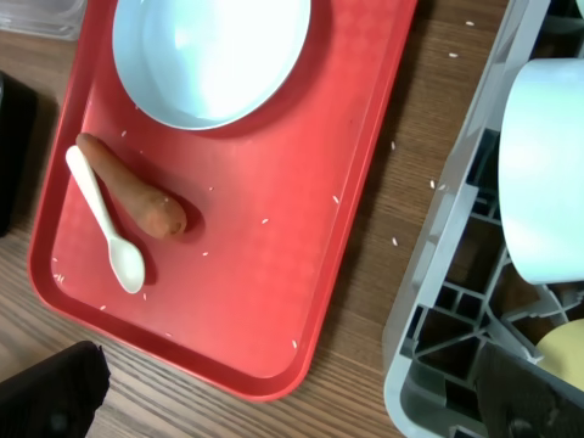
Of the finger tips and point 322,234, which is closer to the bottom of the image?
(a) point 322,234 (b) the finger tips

b

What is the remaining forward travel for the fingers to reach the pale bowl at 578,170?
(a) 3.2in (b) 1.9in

a

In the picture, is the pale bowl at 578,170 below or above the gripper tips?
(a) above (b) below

a

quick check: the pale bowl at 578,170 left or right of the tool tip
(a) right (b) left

a

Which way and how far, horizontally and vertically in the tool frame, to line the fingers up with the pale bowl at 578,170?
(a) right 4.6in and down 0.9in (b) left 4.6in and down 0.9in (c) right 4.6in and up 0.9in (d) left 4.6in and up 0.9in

c

